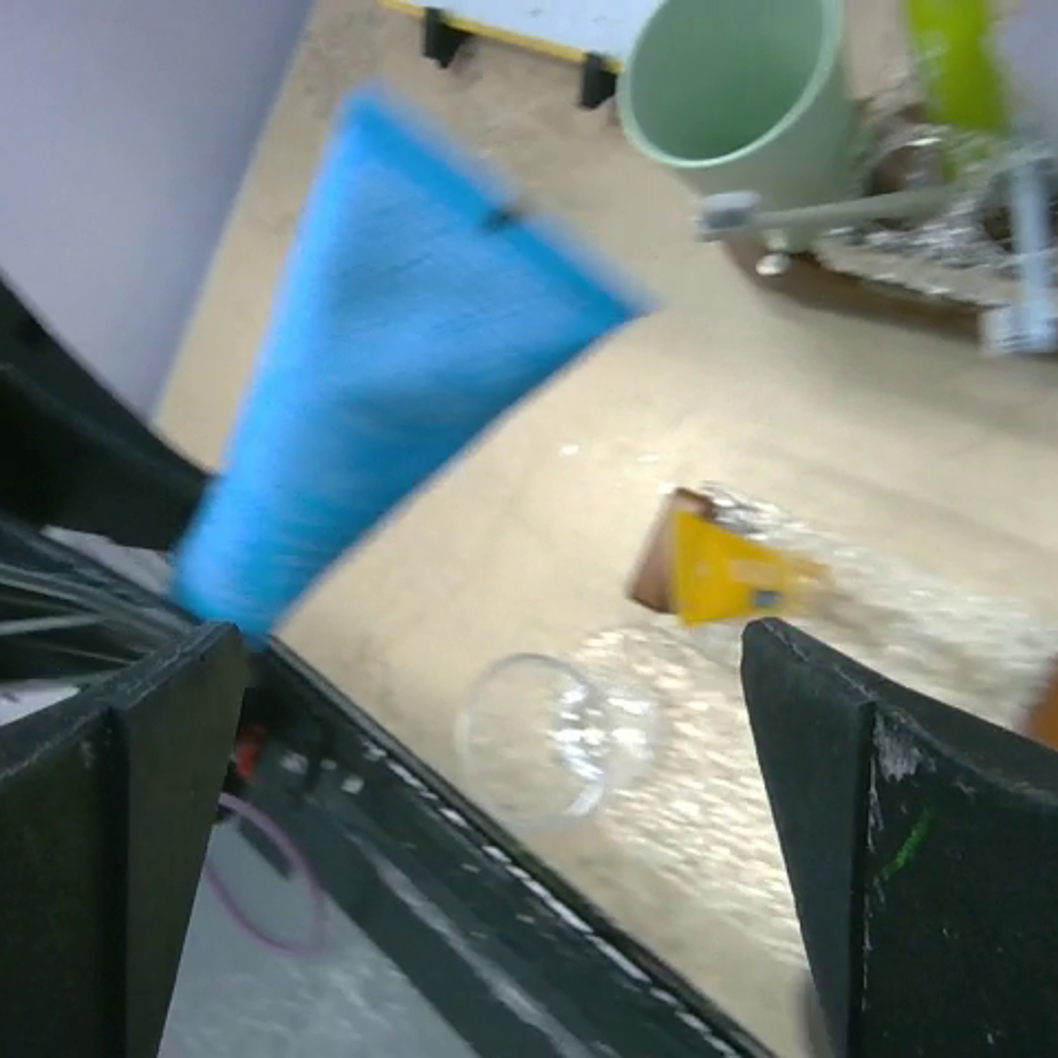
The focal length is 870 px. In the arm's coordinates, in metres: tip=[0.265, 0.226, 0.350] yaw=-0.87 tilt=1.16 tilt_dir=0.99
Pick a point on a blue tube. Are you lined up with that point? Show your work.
Blue tube: pixel (430, 307)
Spot straight below the gripper: (879, 670)
Offset right in the picture ≈ 0.017 m, ignoring height (the point only appears left of the landing spot because of the viewpoint)
Offset up in the picture ≈ 0.040 m
Picture right, in the arm's axes = (cos(yaw), sin(yaw)) = (cos(-0.87), sin(-0.87)) = (0.645, -0.764)
Picture up, in the arm's axes = (-sin(yaw), cos(yaw)) = (0.764, 0.645)
Move = offset right × picture right + offset up × picture up = 0.017 × (0.645, -0.764) + 0.040 × (0.764, 0.645) = (0.042, 0.013) m
Target = tip + move = (0.265, 0.226) + (0.042, 0.013) = (0.307, 0.239) m
Distance to move = √(0.042² + 0.013²) = 0.044 m
Lined up (within 0.02 m)? 0.044 ≥ 0.02, so no
